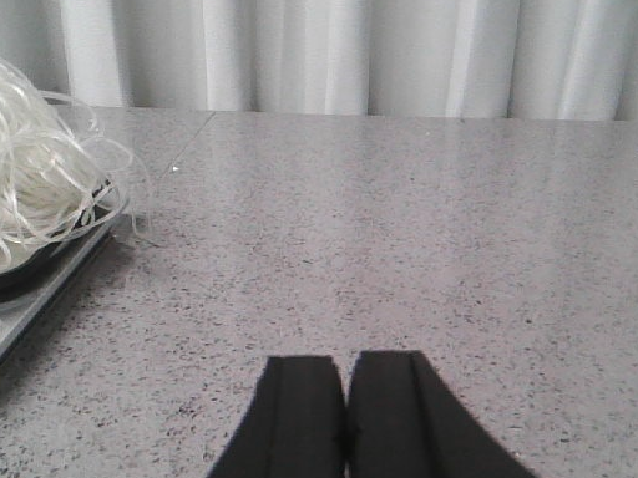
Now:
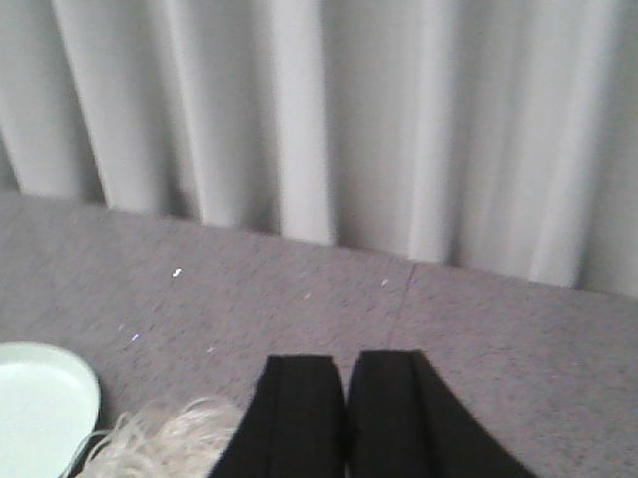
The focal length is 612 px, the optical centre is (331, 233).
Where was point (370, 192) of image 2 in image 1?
[161, 45]
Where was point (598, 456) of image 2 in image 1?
[394, 177]
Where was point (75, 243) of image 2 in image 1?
out of view
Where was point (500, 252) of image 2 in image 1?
[296, 92]
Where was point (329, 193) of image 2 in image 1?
[115, 39]
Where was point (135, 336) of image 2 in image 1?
out of view
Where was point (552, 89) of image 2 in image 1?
out of view
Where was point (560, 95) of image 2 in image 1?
out of view
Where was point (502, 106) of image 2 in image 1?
out of view
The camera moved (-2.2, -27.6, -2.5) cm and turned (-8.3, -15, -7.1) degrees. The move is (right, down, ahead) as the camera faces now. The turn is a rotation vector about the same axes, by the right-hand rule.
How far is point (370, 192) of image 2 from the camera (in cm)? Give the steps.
Same point in image 1: (161, 45)
Lens distortion: small
Corrected for the turn = (161, 45) rotated by (8.3, 15, 7.1) degrees = (351, -60)
Disparity in y = -60 - 192 = -252 px
Pixels from centre = -60 - 233 = -293 px
Depth = (focal length * move down - pixels from centre * move ahead) / disparity = (612 * (-27.6) - (-293) * (-2.5)) / (-252) = (-16891.2 - 732.5) / (-252) = -17623.7 / (-252) = 69.9 cm
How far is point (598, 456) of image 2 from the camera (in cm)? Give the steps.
Same point in image 1: (394, 177)
Lens distortion: small
Corrected for the turn = (394, 177) rotated by (8.3, 15, 7.1) degrees = (581, 98)
Disparity in y = 98 - 456 = -358 px
Pixels from centre = 98 - 233 = -135 px
Depth = (focal length * move down - pixels from centre * move ahead) / disparity = (612 * (-27.6) - (-135) * (-2.5)) / (-358) = (-16891.2 - 337.5) / (-358) = -17228.7 / (-358) = 48.1 cm
